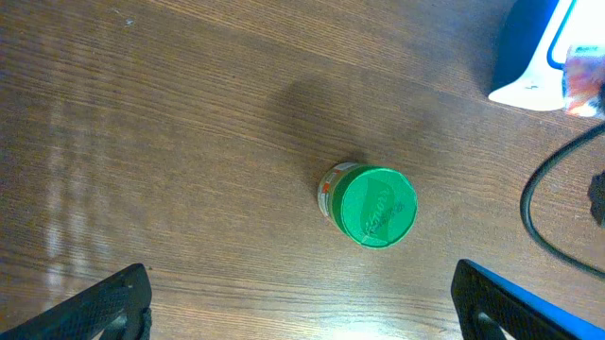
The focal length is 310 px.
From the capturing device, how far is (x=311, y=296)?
32.8 cm

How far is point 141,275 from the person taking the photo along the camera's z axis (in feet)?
0.300

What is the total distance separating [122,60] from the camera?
28.0 cm

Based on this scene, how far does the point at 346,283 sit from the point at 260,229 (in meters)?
0.113

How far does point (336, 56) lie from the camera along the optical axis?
0.315 metres

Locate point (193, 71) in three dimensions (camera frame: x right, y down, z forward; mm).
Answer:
(-105, -94, 291)

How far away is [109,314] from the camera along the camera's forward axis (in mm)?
76

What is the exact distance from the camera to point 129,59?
0.281 metres

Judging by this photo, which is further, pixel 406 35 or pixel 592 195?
pixel 406 35

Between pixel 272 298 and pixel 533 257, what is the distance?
1.058ft

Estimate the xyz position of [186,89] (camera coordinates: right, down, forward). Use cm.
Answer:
(-11.1, -7.7, 29.1)

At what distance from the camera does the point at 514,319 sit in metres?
0.068

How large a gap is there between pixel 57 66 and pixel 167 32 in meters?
0.100

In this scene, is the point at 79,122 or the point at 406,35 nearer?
the point at 79,122

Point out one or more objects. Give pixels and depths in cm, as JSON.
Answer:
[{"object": "green-lidded jar", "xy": [375, 205], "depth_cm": 24.4}]

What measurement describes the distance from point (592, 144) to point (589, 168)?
0.030 meters

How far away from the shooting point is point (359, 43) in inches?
12.53
